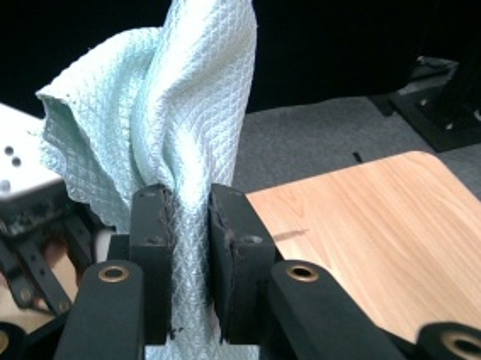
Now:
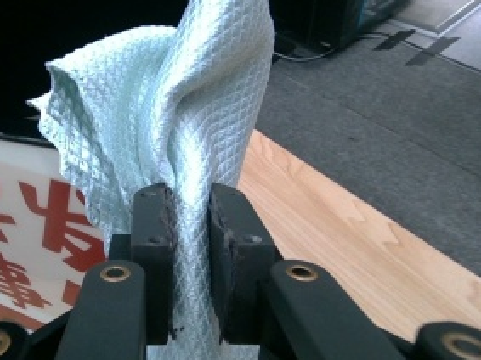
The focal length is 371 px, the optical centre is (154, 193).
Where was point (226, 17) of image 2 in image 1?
moved
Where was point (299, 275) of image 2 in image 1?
on the gripper
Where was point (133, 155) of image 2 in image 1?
moved
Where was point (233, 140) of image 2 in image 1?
moved
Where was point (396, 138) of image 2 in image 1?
out of view
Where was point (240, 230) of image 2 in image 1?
on the gripper
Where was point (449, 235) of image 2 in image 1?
out of view
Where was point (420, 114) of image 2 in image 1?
out of view
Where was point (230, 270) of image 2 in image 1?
on the gripper
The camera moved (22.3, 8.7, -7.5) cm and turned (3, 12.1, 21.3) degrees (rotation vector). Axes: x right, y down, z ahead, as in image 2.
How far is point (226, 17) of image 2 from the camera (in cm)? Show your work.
In image 1: it moved, so can't triangulate
Depth by eye ≈ 8.9 cm
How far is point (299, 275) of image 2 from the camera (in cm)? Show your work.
In image 1: it moves with the camera, so can't triangulate
Depth by eye ≈ 7.0 cm
